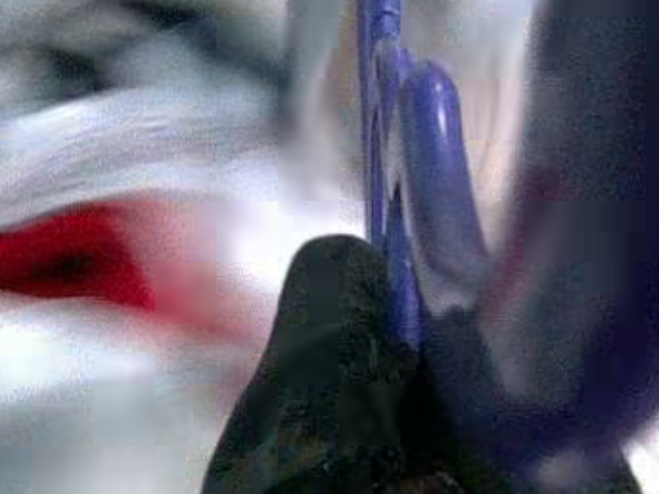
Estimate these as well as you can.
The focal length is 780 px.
Would pixel <45, 221> be farther from the viewpoint than pixel <470, 447>? -> yes
What is the true 3D distance from pixel <638, 347> to pixel <45, 221> (inches)? -> 5.8 in
Tell me the distance from the viewpoint to pixel <173, 360>. I need it in inches. -> 6.8 in
Let me know the depth of pixel <198, 280>. I need it in inches. -> 7.3 in
How much distance separates the camera from pixel <192, 228> (inches)? -> 7.5 in
Could you estimate how far pixel <579, 77> is from the camera (inches)? -> 2.4 in
depth from camera for pixel <638, 347>
I need it in inches. -> 2.6 in
